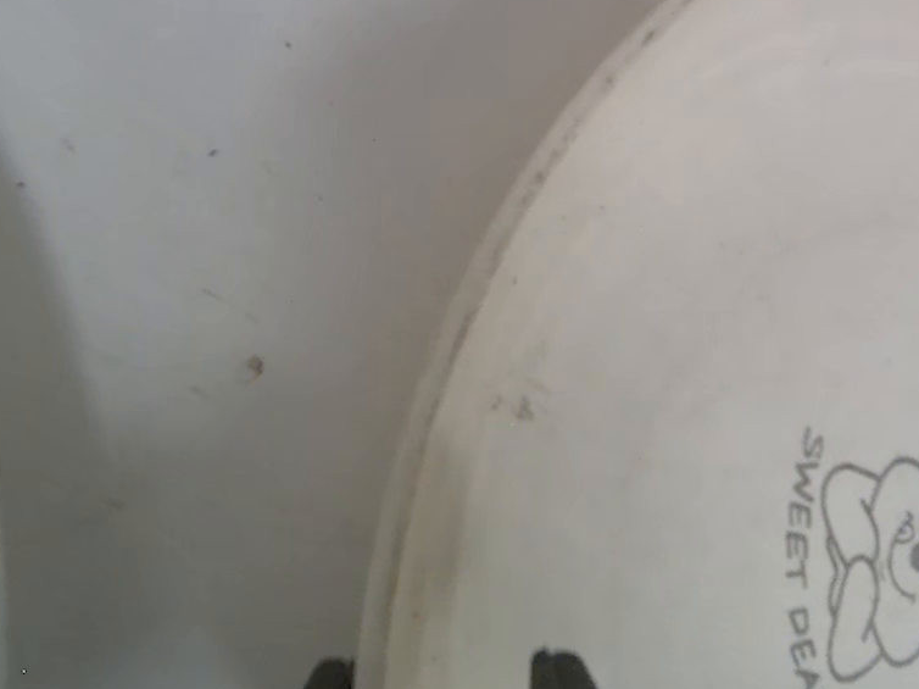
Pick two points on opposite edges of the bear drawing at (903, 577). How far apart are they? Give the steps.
Real span ≈ 3.2 cm
Edge pixels: (898, 459), (907, 664)
Span in pixels = √((907 − 898)² + (664 − 459)²) = 205 px
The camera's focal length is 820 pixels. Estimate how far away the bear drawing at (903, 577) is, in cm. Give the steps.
Distance from the camera = focal length × real span / span in pixels = 820 × 3.2 / 205 = 12.8 cm
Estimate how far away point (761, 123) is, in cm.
12.4
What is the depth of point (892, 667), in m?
0.14
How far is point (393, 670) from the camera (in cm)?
10.0
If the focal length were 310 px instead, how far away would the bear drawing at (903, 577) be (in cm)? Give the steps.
Distance from the camera = focal length × real span / span in pixels = 310 × 3.2 / 205 = 4.8 cm
